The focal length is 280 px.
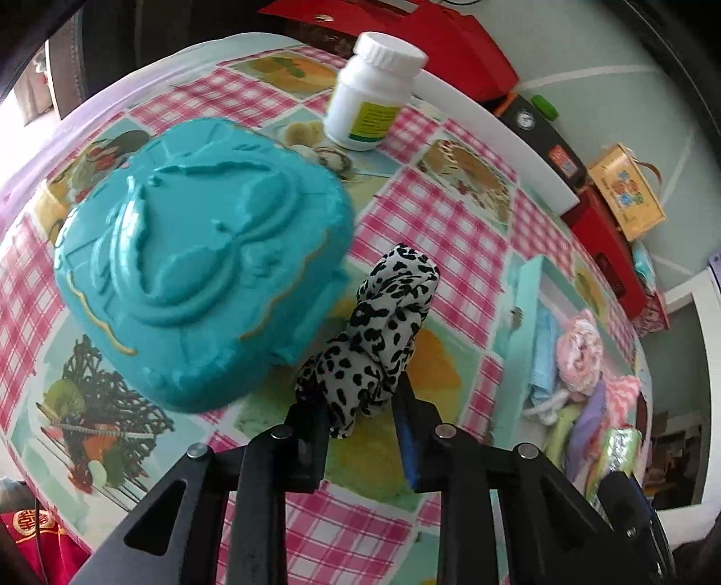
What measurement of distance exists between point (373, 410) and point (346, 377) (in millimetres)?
23

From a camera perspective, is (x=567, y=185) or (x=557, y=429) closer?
(x=557, y=429)

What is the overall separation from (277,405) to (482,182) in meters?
0.292

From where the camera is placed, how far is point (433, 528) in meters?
0.125

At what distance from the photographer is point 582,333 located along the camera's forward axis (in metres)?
0.174

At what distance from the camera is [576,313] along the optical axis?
0.747 feet

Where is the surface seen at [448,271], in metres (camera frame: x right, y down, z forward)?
(0.065, -0.028, 0.194)

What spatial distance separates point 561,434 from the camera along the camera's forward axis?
0.483 ft

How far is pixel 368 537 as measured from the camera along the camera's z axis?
0.113 m

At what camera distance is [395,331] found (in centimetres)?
10.0

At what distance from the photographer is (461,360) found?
171 millimetres

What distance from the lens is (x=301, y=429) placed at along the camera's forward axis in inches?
3.17

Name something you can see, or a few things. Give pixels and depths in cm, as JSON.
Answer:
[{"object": "teal plastic case", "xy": [198, 288], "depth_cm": 5.0}, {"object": "leopard-print scrunchie", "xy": [383, 333], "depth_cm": 9.8}]

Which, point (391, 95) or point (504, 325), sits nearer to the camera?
point (391, 95)

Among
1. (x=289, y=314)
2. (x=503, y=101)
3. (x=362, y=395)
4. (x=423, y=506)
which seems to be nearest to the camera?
(x=289, y=314)

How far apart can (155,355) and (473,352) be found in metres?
0.179

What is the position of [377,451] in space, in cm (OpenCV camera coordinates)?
(1.0, 7.6, 13.5)

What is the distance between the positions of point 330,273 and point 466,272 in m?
0.161
